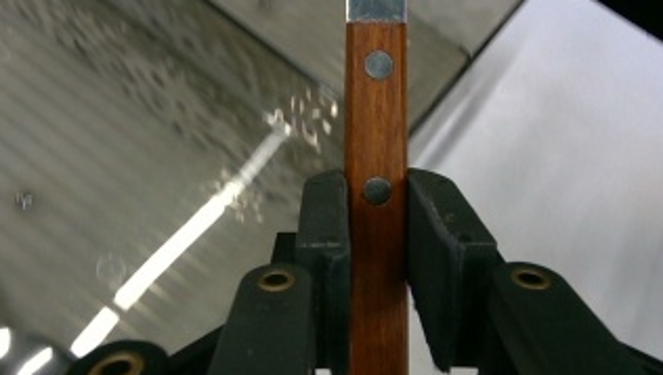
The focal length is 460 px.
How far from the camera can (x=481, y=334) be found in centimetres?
7.2

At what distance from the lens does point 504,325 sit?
0.06 m

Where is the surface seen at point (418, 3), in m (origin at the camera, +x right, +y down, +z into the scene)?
(0.060, -0.128, 0.311)

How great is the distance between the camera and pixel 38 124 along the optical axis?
23.7 centimetres

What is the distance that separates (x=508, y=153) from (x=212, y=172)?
0.606 ft

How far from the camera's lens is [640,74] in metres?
0.34

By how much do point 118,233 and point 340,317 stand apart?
0.608ft

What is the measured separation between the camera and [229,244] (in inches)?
9.21

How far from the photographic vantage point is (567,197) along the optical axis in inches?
11.34

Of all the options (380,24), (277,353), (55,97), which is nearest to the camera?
(277,353)

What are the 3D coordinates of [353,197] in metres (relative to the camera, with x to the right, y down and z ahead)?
(0.004, 0.002, 0.088)

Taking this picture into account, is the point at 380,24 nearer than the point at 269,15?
Yes

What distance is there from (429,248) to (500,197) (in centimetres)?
21.8

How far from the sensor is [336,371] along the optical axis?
7.5 cm

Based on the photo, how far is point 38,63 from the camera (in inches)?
9.83

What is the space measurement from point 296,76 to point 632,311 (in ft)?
0.79

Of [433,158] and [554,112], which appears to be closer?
[433,158]

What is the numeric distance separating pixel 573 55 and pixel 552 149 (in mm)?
90

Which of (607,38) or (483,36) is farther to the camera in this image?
(607,38)

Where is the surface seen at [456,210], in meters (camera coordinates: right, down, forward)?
(0.022, 0.004, 0.079)

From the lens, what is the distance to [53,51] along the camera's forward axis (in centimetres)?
25.4

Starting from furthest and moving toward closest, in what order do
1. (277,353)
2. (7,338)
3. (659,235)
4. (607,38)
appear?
(607,38) > (659,235) > (7,338) > (277,353)
